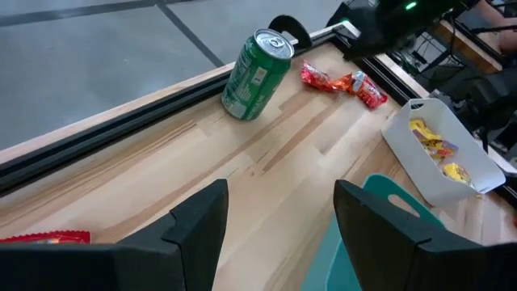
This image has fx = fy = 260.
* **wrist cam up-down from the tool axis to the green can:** up: 4 centimetres
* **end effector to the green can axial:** 23 centimetres
